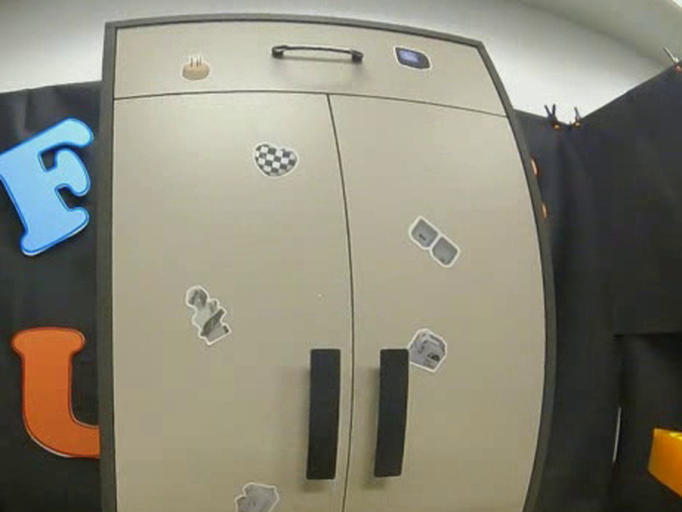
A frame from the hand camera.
Is the distance from the camera to the surface at (524, 444) greater than the distance to the surface at (85, 463)? Answer in JSON.
Answer:
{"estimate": false}
Could you estimate how far the surface at (283, 153) is from the camera? Use metres. Answer in JSON.
Answer:
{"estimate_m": 0.531}
Compute the depth of the surface at (412, 440) in camera coordinates. Use metres. Answer in JSON.
Answer:
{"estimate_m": 0.500}
Give me the difference in range between the surface at (318, 216) and the surface at (104, 419), the first being farther. Use metres. Answer in JSON.
Answer:
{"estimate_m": 0.110}
Tell me the distance between the surface at (318, 216) and the surface at (283, 153). Use metres. Answer in JSON.
Answer:
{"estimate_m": 0.092}
What's the range from the camera to the surface at (460, 484)? Use metres. Answer in JSON.
Answer:
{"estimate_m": 0.509}
How far would I have to move to get from the surface at (104, 419) to the surface at (85, 463) in a straight line? Use metres. Answer in JSON.
Answer:
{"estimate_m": 0.578}
